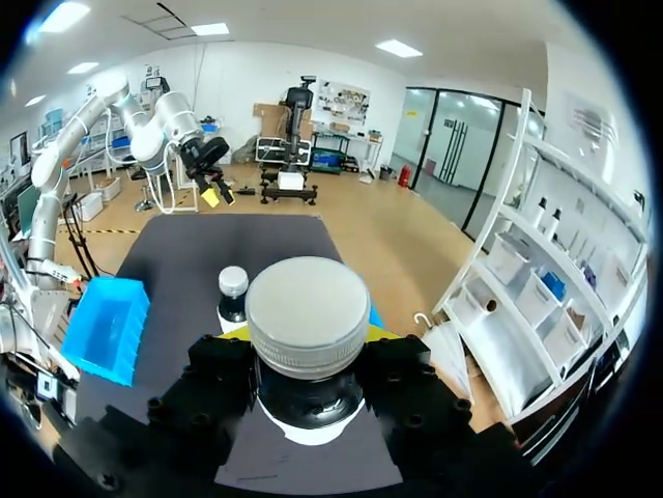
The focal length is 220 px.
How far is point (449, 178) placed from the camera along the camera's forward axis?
3183mm

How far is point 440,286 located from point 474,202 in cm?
182.2

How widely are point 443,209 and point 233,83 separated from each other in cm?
441.1

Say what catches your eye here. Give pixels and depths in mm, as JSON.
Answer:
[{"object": "held bottle", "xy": [309, 314], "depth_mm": 69}]

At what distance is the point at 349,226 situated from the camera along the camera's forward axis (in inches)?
96.03

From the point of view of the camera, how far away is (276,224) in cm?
77.0

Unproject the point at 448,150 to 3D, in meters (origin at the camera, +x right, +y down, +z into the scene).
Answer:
(2.231, -1.590, 3.082)

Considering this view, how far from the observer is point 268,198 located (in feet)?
8.706

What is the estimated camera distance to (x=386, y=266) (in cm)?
198.0

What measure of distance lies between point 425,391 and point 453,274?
2431 millimetres

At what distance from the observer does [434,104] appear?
3111 millimetres

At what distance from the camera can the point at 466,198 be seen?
2.879 m

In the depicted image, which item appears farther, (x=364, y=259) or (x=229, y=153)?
(x=229, y=153)

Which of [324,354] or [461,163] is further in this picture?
[461,163]

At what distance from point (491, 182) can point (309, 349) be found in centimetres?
352.9

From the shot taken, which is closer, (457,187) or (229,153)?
(457,187)

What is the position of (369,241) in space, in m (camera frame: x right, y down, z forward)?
(0.525, -0.016, 2.263)

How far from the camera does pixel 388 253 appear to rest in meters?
2.137
